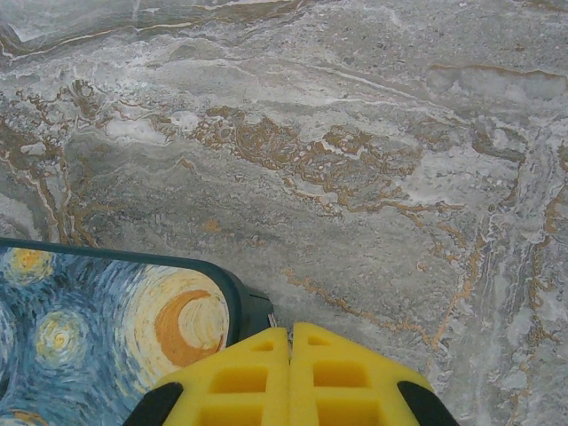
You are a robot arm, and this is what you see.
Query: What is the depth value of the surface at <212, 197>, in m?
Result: The surface at <212, 197> sits about 0.183 m away.
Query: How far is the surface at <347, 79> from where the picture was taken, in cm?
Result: About 19.3 cm from the camera.
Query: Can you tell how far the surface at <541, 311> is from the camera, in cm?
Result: Looks like 15.0 cm.
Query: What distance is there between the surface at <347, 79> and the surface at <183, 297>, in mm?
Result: Somewhere around 153 mm.
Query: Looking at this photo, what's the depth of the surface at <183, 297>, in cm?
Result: Somewhere near 9.2 cm.
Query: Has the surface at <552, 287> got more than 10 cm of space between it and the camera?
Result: yes
